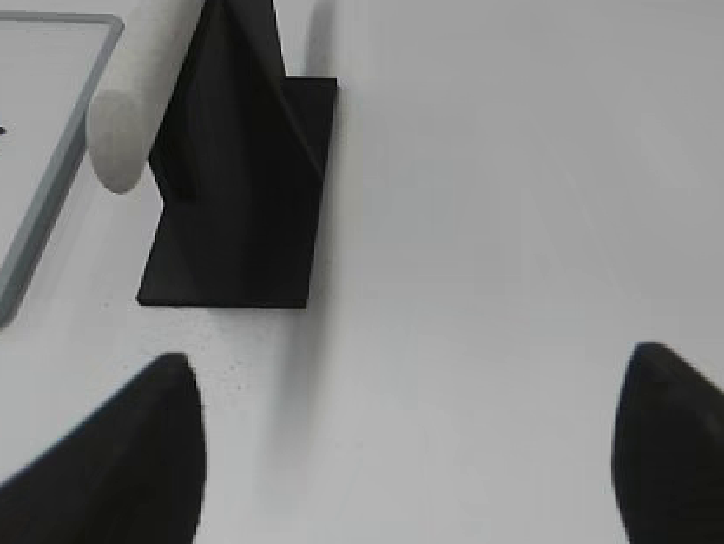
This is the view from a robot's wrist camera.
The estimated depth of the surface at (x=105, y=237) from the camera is 43.5 cm.
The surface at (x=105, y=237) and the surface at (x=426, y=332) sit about 17.0 cm from each other.
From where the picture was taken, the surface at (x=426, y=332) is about 38.8 cm away.
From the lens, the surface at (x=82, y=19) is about 52.9 cm away.
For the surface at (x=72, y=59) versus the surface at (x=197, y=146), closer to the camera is the surface at (x=197, y=146).
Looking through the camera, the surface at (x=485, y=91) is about 48.1 cm away.
